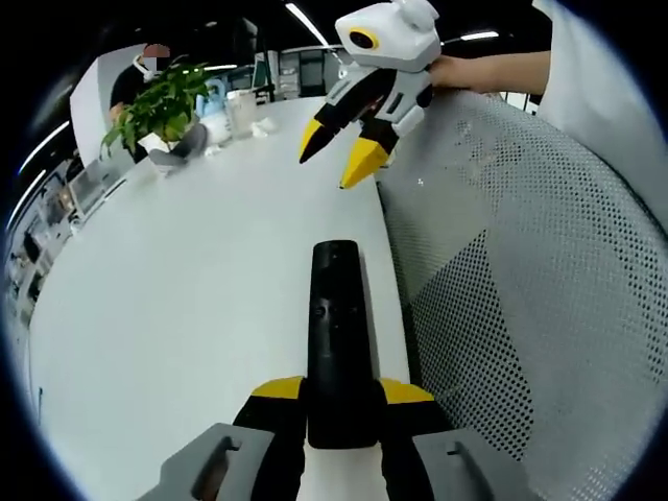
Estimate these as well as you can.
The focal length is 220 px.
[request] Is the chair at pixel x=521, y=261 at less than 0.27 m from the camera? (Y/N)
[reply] Y
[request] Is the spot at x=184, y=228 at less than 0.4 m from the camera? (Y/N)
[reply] Y
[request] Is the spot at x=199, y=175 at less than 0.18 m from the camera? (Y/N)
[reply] N
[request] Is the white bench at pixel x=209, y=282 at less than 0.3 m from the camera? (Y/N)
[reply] Y
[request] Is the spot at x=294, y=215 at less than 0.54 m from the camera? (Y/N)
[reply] Y
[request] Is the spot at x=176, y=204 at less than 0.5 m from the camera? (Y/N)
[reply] Y
